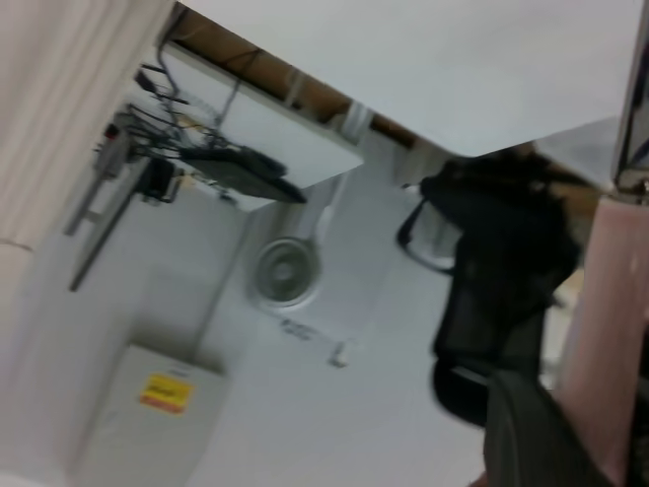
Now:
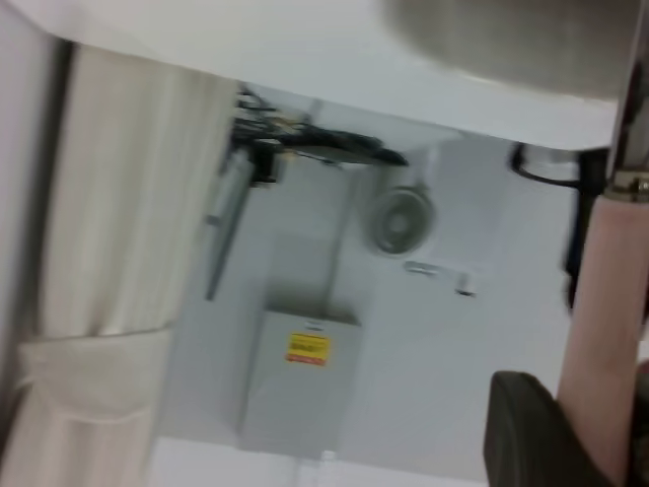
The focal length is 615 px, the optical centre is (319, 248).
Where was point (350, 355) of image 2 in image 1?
[209, 408]
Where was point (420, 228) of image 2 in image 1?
[304, 280]
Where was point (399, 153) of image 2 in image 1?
[299, 190]
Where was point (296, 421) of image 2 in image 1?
[136, 473]
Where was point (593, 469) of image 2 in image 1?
on the gripper
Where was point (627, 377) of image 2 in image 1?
on the gripper
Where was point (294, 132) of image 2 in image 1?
[199, 140]
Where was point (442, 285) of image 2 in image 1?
[315, 349]
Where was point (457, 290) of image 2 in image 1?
[330, 359]
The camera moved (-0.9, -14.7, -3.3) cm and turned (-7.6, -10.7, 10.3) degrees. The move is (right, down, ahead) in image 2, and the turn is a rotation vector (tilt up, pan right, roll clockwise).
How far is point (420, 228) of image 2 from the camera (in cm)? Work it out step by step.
Same point in image 1: (304, 280)
Lens distortion: small
With the camera's turn undone = (304, 280) rotated by (7.6, 10.7, -10.3) degrees = (418, 190)
Disparity in y = 190 - 228 = -38 px
Pixels from centre = 190 - 248 = -58 px
Depth = (focal length · move down - pixels from centre · move ahead) / disparity = (615 · (-14.7) - (-58) · (-3.3)) / (-38) = (-9040.5 - 191.4) / (-38) = -9231.9 / (-38) = 242.9 cm
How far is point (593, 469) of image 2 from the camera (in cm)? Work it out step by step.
Same point in image 1: it moves with the camera, so can't triangulate
Depth by eye ≈ 9.0 cm
